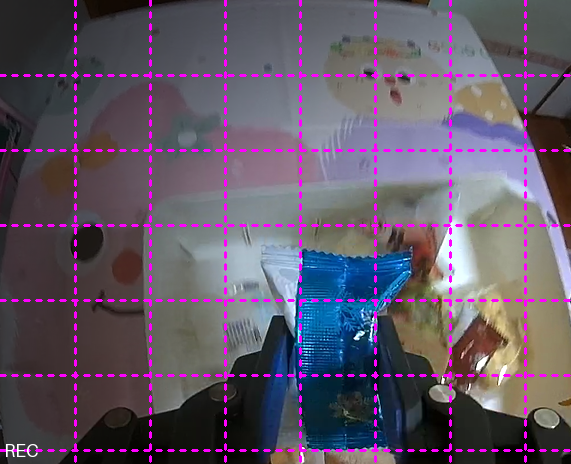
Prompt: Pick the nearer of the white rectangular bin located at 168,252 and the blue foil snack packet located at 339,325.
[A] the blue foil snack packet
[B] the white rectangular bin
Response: [A]

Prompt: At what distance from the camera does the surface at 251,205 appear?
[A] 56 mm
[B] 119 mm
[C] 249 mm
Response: [C]

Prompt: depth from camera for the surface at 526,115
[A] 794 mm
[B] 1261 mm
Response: [B]

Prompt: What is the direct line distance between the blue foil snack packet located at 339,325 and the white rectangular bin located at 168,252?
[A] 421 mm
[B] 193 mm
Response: [B]

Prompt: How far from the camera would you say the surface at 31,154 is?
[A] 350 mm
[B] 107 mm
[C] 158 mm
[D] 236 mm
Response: [A]

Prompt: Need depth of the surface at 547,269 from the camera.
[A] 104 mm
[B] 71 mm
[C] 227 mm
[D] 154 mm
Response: [C]

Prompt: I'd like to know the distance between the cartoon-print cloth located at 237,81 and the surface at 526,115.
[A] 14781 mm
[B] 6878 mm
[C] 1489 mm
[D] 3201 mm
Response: [C]

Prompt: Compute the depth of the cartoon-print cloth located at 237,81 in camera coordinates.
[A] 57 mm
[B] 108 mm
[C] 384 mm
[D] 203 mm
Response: [C]

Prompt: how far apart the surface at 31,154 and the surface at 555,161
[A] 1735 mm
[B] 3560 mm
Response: [A]

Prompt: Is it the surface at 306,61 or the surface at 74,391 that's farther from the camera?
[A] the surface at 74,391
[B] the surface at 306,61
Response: [B]

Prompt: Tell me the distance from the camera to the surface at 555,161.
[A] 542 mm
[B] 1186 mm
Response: [B]

